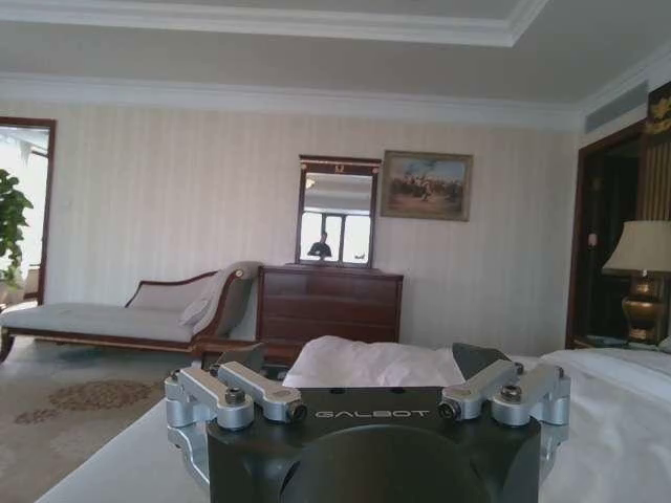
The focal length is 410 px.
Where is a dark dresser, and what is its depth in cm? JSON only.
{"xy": [308, 303], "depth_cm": 326.4}
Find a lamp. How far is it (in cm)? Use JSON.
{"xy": [642, 256], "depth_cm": 234.0}
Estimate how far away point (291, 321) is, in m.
3.260
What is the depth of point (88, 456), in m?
1.882
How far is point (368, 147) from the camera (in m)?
3.713
